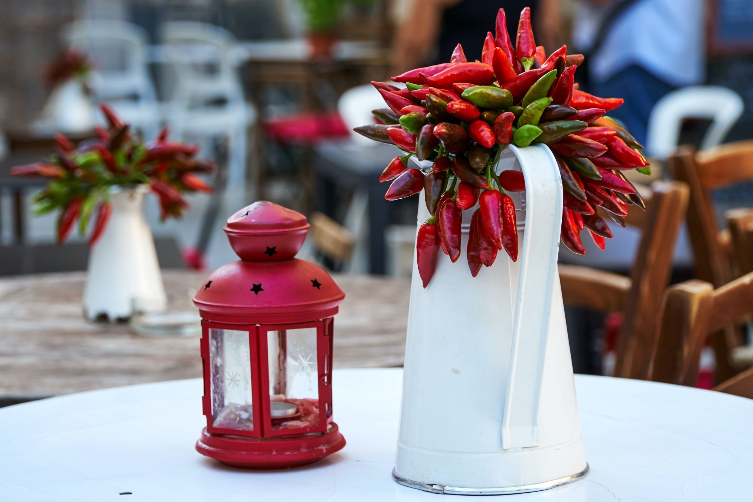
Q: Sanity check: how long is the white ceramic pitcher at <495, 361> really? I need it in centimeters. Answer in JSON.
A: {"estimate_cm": 26.6}
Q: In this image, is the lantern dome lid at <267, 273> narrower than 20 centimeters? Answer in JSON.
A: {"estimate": true}
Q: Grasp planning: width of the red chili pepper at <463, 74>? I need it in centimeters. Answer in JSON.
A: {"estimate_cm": 1.4}
